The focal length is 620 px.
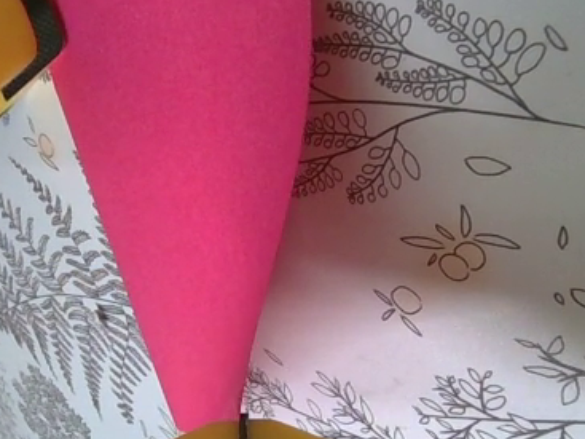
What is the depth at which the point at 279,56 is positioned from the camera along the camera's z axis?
109 millimetres

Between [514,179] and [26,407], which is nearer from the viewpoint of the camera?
[514,179]

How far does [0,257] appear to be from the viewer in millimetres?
238

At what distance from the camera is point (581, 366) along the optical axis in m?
0.097

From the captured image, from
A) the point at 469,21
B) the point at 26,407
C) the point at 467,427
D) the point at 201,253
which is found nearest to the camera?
the point at 469,21

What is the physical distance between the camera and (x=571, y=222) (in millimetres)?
90

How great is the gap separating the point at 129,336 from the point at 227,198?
7.9 centimetres

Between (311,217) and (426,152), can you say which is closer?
(426,152)

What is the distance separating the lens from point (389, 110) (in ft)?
0.333

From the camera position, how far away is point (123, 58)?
0.136 metres

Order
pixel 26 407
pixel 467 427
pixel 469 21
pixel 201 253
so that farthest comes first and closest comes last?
pixel 26 407 > pixel 201 253 > pixel 467 427 > pixel 469 21

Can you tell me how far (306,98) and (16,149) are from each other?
12.6cm

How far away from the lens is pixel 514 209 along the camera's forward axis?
0.094 metres

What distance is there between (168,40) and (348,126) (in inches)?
1.74

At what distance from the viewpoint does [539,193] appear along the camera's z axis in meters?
0.091

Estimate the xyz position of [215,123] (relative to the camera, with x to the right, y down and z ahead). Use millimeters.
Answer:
(-16, -19, 125)

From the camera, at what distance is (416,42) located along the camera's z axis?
9.4 cm

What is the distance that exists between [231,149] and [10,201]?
124 mm

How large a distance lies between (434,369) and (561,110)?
5.3 cm

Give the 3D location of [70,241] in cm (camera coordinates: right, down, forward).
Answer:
(-7.1, 0.7, 19.3)

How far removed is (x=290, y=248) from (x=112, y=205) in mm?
59

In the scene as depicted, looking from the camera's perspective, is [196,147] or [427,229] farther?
[196,147]

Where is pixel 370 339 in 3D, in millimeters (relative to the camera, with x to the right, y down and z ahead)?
(15, 23, 123)
